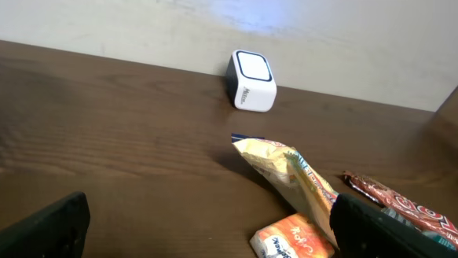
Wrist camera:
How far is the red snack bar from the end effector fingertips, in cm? 42.6 cm
